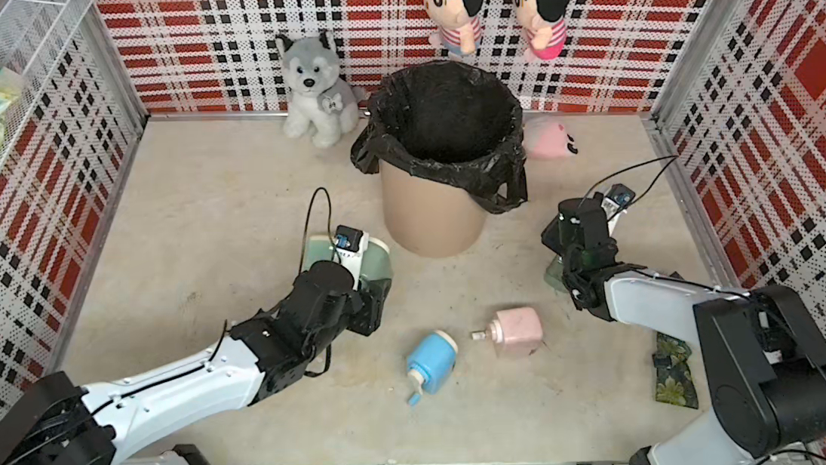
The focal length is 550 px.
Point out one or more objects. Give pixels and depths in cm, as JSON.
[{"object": "grey husky plush", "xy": [323, 106], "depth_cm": 111.0}, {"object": "pink plush toy", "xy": [551, 141], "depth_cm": 109.6}, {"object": "black trash bag", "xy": [448, 119], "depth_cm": 98.8}]
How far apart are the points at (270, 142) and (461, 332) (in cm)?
57.4
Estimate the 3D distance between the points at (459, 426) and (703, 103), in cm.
81.6
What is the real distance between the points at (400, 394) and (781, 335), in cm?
51.9
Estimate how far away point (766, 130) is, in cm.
95.3
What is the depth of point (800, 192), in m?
0.88
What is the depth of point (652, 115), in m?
1.26
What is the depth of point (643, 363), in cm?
88.4
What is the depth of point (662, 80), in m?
1.21
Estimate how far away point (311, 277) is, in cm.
64.4
